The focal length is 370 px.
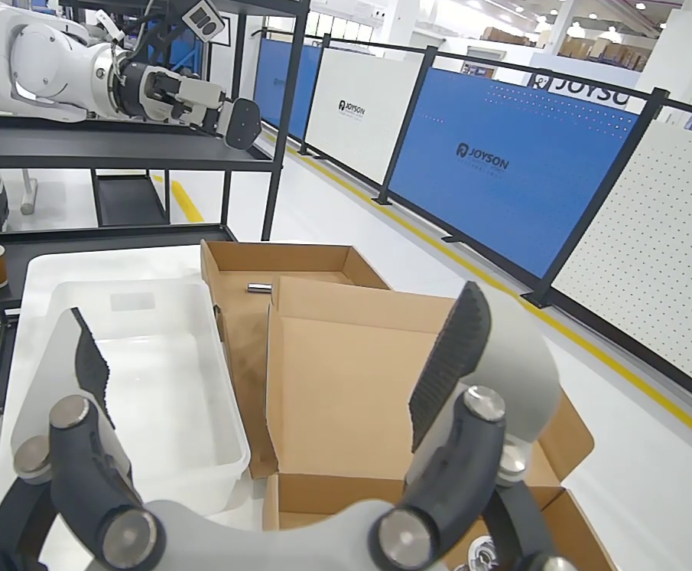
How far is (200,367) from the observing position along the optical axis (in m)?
0.46

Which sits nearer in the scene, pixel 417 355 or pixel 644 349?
pixel 417 355

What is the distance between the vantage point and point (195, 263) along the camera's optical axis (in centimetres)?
66.2

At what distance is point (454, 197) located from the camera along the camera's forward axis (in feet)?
8.39

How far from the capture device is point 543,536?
75 mm

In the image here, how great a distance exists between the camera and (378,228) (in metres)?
2.56

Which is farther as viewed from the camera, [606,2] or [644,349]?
[606,2]

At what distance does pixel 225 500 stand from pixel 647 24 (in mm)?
7017

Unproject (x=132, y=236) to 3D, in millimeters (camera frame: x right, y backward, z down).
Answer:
(-672, -1058, -144)

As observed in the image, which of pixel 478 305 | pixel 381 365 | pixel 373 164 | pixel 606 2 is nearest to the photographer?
pixel 478 305

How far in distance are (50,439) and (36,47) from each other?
469mm

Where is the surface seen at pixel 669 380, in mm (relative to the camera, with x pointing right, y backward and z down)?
(1437, -1807, 423)

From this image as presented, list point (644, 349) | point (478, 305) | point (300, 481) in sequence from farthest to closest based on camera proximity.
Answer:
point (644, 349) > point (300, 481) > point (478, 305)

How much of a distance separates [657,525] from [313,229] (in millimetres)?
1940

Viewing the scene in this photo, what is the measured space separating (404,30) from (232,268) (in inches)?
192.63

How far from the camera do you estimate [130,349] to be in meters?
0.46

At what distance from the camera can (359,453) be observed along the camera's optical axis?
36.2 centimetres

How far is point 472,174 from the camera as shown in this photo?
2433 mm

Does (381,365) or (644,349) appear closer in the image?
(381,365)

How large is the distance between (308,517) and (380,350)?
0.19 meters

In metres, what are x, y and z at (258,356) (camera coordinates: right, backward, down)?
(-0.112, -0.454, 0.092)

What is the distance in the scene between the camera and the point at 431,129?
2.62m

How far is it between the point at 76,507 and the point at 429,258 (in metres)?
2.35
